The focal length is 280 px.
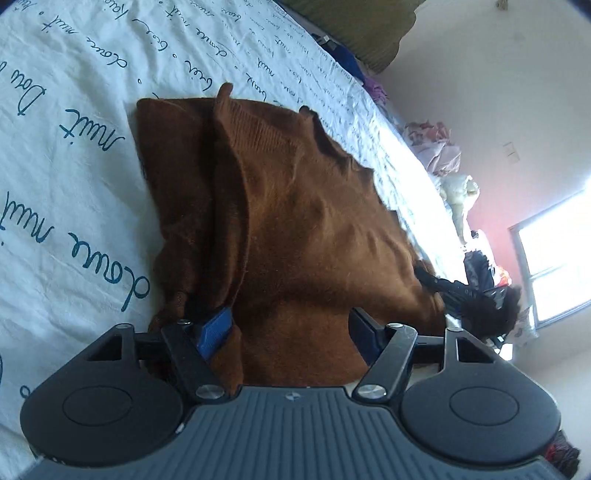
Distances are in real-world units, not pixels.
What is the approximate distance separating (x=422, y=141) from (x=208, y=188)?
116.7cm

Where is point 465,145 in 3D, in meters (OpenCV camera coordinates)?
(1.444, -0.847, 1.827)

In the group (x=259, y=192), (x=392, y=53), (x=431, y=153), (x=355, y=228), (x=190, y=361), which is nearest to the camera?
(x=190, y=361)

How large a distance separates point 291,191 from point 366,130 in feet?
1.330

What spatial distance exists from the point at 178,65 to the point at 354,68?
1016 millimetres

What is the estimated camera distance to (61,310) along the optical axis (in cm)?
8.3

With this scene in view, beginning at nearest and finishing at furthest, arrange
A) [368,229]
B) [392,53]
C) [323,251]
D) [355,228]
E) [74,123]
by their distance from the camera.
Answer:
[74,123] < [323,251] < [355,228] < [368,229] < [392,53]

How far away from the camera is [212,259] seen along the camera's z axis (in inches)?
5.42

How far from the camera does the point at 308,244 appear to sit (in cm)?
20.5

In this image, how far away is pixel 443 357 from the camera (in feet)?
0.236

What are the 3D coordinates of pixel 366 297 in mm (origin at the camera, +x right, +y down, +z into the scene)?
(69, 45, 240)

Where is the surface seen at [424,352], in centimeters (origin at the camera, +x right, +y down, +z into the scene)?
(4.4, 3.5, 7.9)

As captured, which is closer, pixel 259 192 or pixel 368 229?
pixel 259 192

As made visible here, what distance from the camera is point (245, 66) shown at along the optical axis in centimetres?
26.6

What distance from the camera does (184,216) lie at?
5.38 inches

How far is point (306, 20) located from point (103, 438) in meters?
1.495

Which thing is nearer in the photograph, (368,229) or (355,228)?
(355,228)

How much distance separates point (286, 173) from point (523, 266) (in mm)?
2655

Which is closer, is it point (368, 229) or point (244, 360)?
point (244, 360)

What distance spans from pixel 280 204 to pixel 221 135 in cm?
7.2

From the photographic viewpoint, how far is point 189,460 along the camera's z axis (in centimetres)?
3.8

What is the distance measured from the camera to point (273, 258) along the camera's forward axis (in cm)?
18.2

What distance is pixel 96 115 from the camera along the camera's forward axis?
0.386ft
